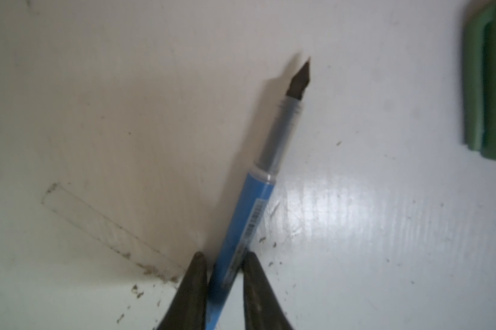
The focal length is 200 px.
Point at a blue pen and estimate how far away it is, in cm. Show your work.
Pixel: (261, 178)
Endpoints: (242, 188), (268, 198)
Size in pixels = √((268 − 242)² + (198 − 188)²) = 28 px
Actual size ≈ 1.1 cm
Depth = focal length × actual size ÷ size in pixels = 200 × 1.1 ÷ 28 = 7.9 cm
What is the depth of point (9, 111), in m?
0.08
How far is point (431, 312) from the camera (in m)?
0.10
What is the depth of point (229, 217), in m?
0.09
